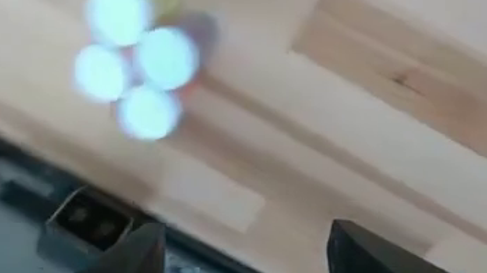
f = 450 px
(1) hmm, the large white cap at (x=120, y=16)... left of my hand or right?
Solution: For alignment with the large white cap at (x=120, y=16), the direction of travel is left.
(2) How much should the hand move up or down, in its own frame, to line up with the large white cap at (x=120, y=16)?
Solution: The TCP, moving up or down in the end effector's frame to center on the large white cap at (x=120, y=16), needs to go 4.7 cm up.
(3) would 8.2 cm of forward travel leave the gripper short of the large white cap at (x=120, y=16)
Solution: Yes.
